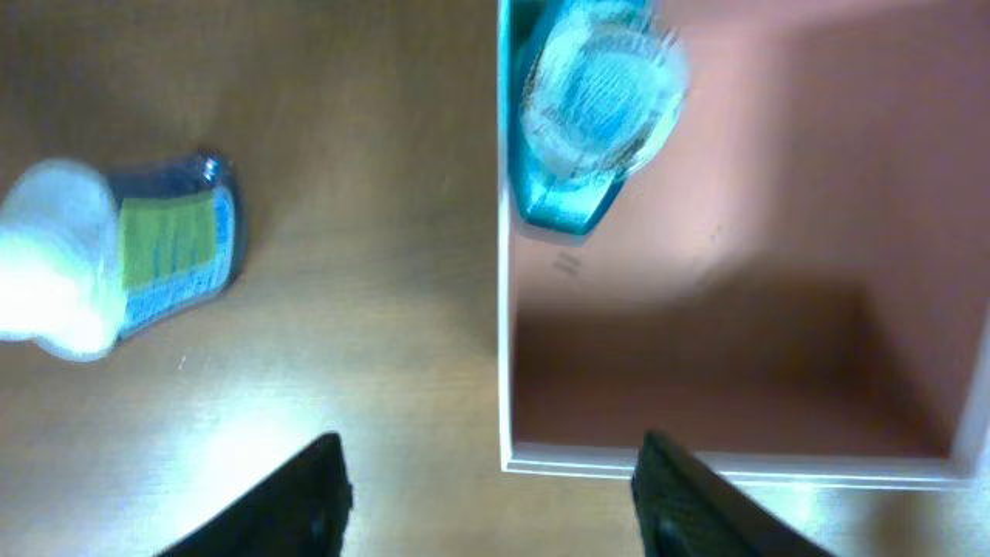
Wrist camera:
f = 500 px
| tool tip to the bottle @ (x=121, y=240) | 19.7 centimeters |
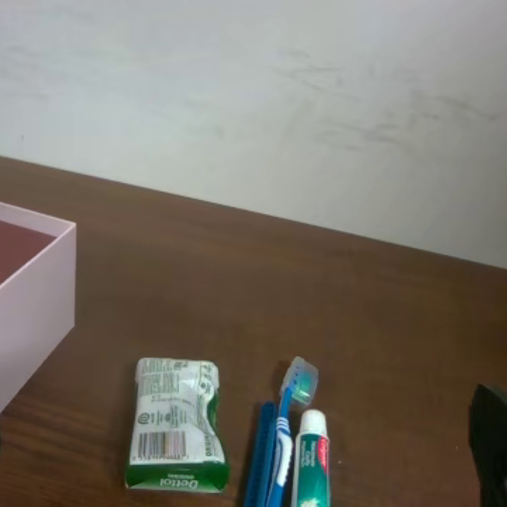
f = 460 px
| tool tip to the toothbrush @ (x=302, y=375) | 26.3 centimeters |
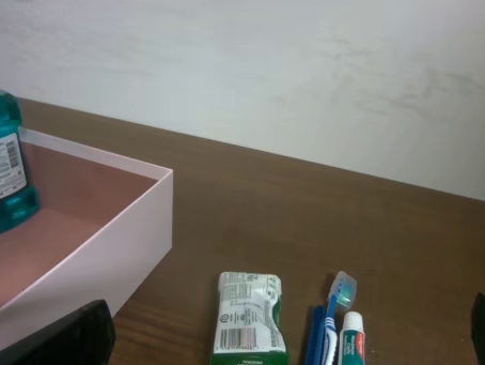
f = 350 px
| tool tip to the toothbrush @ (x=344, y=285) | 26.3 centimeters |
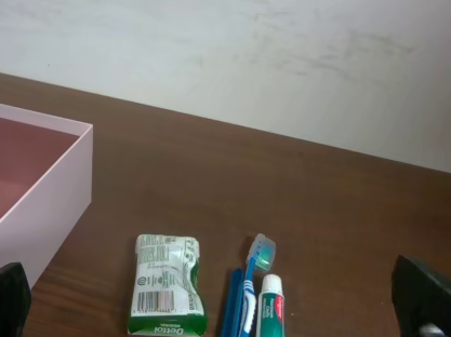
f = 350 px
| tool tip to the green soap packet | 16.7 centimeters |
